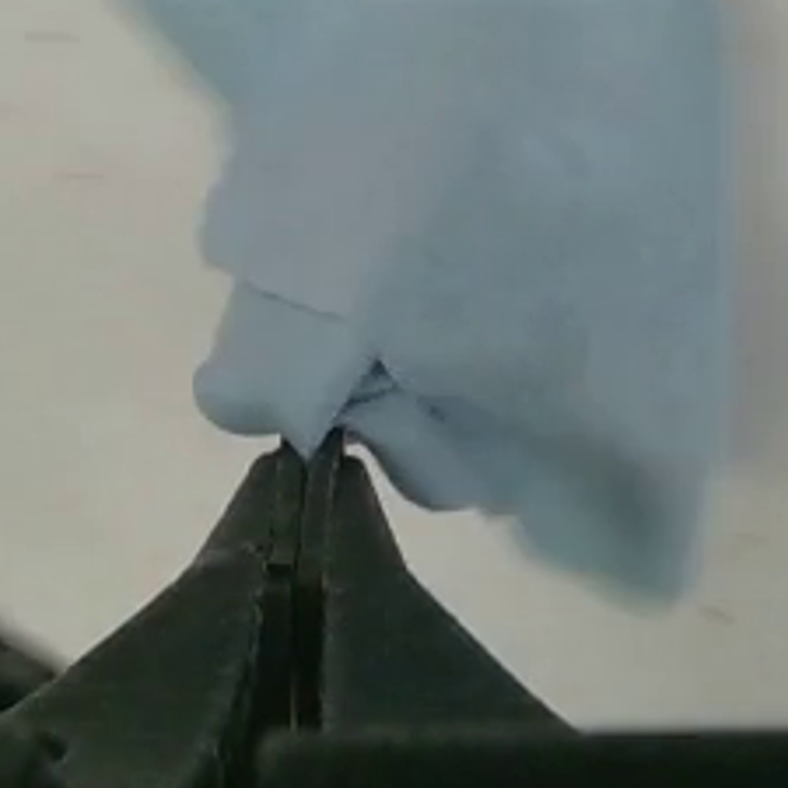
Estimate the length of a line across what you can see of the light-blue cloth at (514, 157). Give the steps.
Physical size ≈ 6.9 cm
Opposite edges: (226, 170), (723, 149)
Apparent size = √((723 - 226)² + (170 - 149)²) = 497 px
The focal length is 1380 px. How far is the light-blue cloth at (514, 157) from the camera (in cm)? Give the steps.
Distance from the camera = focal length · physical size / apparent size = 1380 · 6.9 / 497 = 19.2 cm
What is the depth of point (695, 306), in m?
0.191
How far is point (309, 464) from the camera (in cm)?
13.8
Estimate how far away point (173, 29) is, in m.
0.193
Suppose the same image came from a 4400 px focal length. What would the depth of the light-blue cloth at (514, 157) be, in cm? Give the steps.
Distance from the camera = focal length · physical size / apparent size = 4400 · 6.9 / 497 = 61.1 cm
